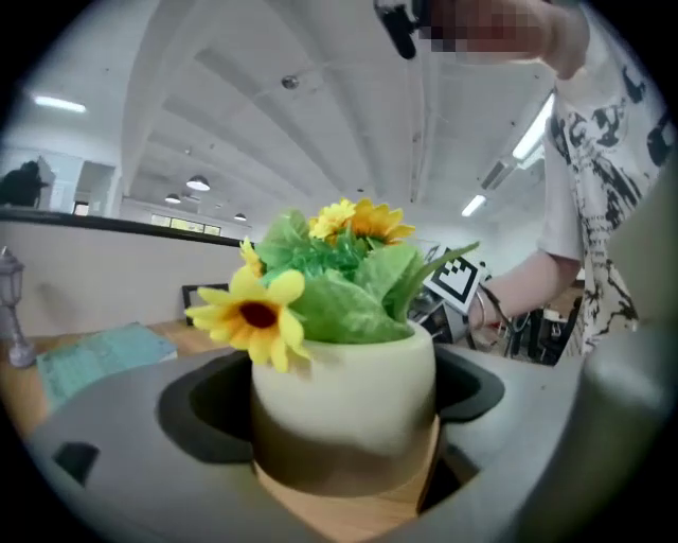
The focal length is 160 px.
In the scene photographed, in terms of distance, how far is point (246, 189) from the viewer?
4.900 m

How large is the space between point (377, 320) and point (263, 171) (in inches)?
215.02

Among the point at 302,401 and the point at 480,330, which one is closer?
the point at 302,401

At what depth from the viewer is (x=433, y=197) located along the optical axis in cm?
420.4

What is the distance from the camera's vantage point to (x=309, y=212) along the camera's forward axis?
19.762 ft

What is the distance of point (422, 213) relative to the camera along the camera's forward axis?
4.703 meters

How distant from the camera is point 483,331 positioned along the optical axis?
16.1 cm

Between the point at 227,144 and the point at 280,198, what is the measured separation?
3132 millimetres

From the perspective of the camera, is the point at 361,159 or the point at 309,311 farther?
the point at 361,159

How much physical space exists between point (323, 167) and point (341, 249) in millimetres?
4948

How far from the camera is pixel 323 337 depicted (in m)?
0.063

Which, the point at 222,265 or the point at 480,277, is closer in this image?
the point at 480,277

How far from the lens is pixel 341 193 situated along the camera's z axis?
547.9 centimetres

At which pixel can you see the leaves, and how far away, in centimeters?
[339, 307], 6.4 centimeters

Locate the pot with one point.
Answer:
[350, 371]

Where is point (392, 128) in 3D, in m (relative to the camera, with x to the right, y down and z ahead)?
(0.996, -2.634, 2.334)

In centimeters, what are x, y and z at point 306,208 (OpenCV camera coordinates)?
(-129.5, -241.5, 603.0)

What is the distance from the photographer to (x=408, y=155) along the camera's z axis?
9.583 feet

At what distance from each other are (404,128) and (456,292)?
137.78 inches
